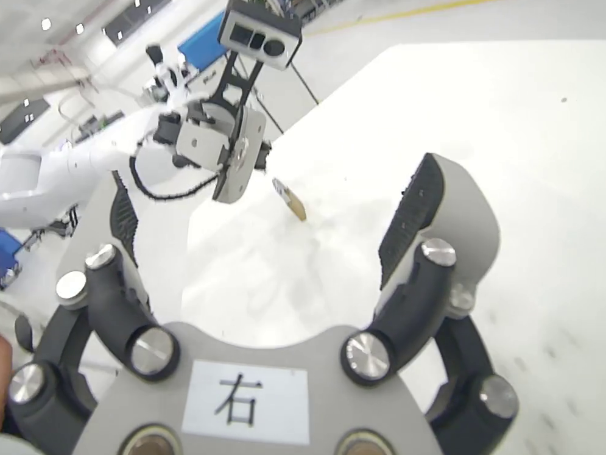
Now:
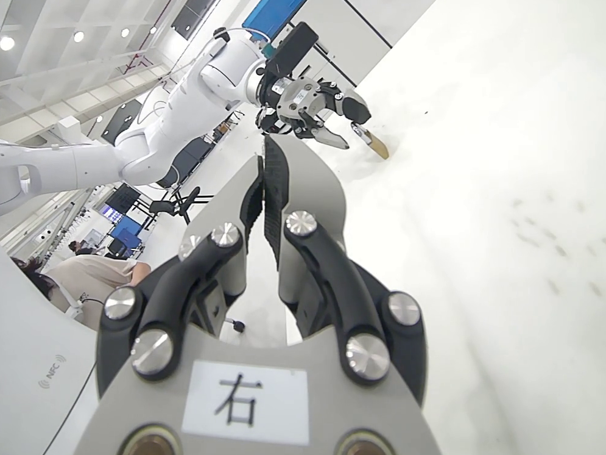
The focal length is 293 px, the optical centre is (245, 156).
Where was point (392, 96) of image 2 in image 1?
[314, 155]
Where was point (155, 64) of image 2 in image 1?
[75, 65]
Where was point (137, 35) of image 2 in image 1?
[60, 30]
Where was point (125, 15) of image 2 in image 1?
[50, 6]
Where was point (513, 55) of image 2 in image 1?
[429, 142]
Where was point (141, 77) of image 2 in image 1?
[55, 75]
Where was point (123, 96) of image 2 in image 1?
[28, 92]
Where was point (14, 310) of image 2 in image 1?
out of view
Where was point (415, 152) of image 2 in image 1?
[332, 222]
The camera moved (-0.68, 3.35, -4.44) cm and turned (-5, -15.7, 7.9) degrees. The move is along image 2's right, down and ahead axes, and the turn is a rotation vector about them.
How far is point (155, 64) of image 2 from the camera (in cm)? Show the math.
In image 1: (75, 65)
Lens distortion: small
With the camera's turn undone = (75, 65) rotated by (5, 15.7, -7.9) degrees = (155, 65)
Parallax in y = 65 - 64 = 1 px, too small to triangulate
Depth by eye: about 596.3 cm
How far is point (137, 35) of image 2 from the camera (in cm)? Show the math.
In image 1: (60, 30)
Lens distortion: too large to triangulate
Depth by eye: about 574.6 cm
